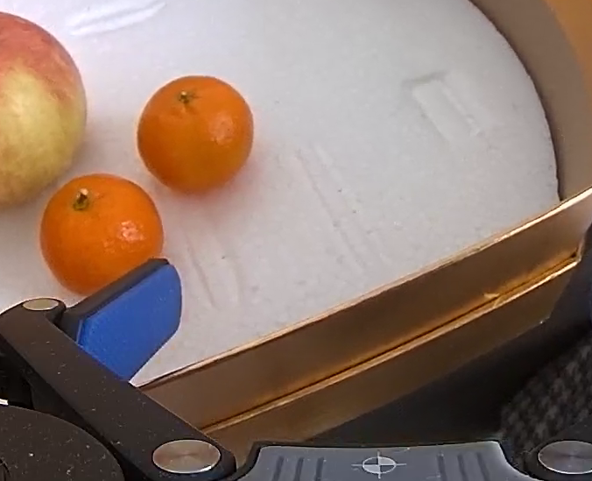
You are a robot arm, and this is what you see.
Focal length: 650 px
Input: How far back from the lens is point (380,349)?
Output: 0.187 meters
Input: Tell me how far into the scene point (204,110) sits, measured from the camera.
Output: 0.237 meters
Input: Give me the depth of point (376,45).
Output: 0.305 meters
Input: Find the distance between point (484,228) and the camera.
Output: 0.248 meters
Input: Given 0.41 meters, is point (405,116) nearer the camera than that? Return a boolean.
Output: true
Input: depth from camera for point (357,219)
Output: 0.254 meters
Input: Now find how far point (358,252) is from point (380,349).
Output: 0.065 meters
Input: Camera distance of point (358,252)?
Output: 0.247 meters
